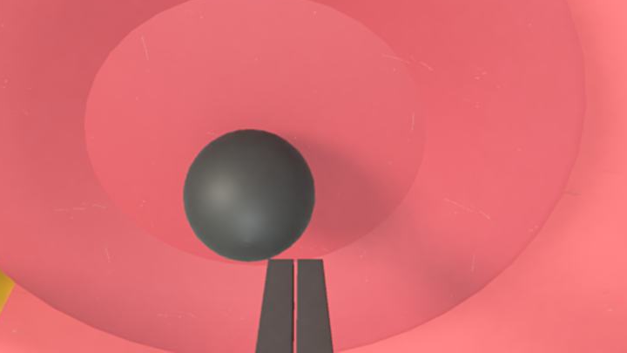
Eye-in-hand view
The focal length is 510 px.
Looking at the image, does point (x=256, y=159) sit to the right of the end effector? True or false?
False

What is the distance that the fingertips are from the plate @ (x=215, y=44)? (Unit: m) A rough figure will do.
roughly 0.08m

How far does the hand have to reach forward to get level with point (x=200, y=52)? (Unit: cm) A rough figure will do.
Point (x=200, y=52) is 5cm ahead.

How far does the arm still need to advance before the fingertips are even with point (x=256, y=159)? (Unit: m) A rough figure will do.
About 0.02m.

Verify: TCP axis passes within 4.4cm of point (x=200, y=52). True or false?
False

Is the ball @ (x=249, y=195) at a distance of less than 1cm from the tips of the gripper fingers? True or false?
False

